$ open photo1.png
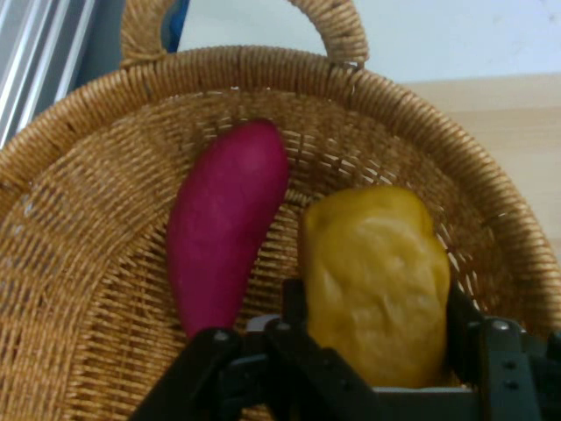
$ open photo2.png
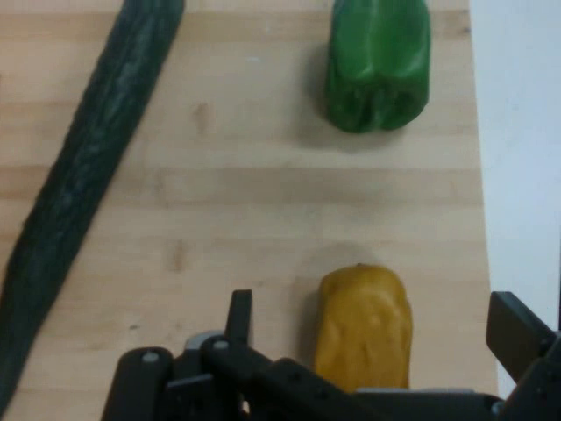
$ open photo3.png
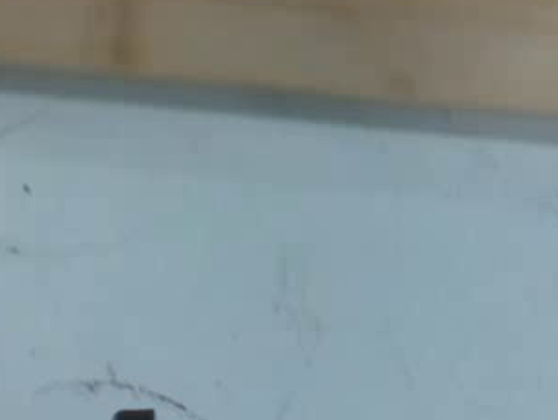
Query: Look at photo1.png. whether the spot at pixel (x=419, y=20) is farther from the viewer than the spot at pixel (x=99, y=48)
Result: No
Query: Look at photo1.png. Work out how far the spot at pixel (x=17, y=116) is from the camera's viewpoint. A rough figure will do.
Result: 0.33 m
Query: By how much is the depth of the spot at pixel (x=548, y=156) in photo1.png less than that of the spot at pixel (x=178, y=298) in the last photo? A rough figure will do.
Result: 0.05 m
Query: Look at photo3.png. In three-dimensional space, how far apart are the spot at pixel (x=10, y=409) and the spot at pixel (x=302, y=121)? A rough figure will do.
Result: 0.12 m
